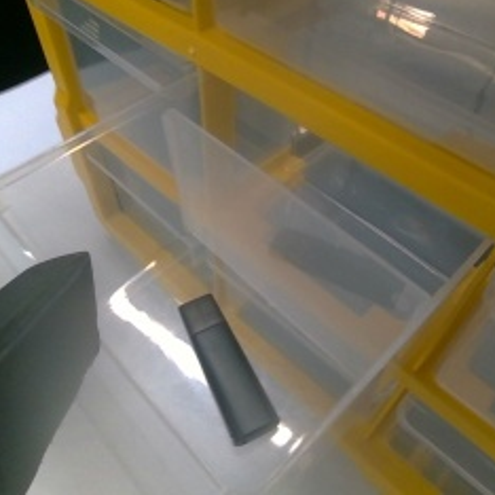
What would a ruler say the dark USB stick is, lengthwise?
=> It measures roughly 6.1 cm.
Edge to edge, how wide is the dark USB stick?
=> Around 1.8 cm across.
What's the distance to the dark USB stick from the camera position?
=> The camera is 17.8 cm from the dark USB stick.
